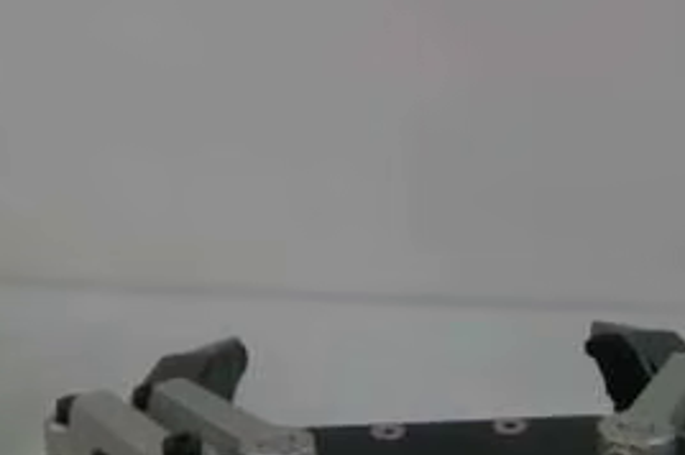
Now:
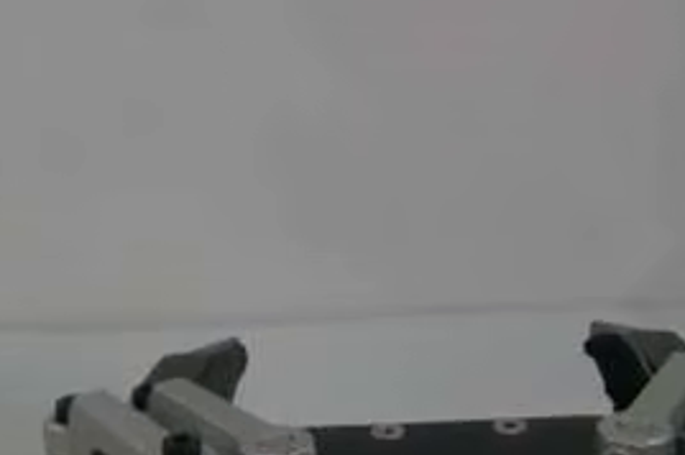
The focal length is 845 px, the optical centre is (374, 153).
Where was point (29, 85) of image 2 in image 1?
[139, 50]
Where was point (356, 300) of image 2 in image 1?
[451, 290]
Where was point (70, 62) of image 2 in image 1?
[181, 29]
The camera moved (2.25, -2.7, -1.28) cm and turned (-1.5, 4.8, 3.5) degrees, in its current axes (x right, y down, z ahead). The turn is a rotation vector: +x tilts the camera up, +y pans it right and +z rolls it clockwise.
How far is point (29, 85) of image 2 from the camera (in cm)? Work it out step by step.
In image 1: (139, 50)
Lens distortion: small
Corrected for the turn = (139, 50) rotated by (1.5, -4.8, -3.5) degrees = (53, 42)
Parallax in y = 42 − 85 = -43 px
Pixels from centre = 42 − 153 = -111 px
Depth = (focal length × move down − pixels from centre × move ahead) / parallax = (845 × (-2.7) − (-111) × (-1.28)) / (-43) = (-2281.5 − 142.08) / (-43) = -2423.58 / (-43) = 56.4 cm
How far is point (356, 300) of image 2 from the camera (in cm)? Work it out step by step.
In image 1: (451, 290)
Lens distortion: small
Corrected for the turn = (451, 290) rotated by (1.5, -4.8, -3.5) degrees = (387, 264)
Parallax in y = 264 − 300 = -36 px
Pixels from centre = 264 − 153 = 111 px
Depth = (focal length × move down − pixels from centre × move ahead) / parallax = (845 × (-2.7) − 111 × (-1.28)) / (-36) = (-2281.5 − (-142.08)) / (-36) = -2139.42 / (-36) = 59.4 cm
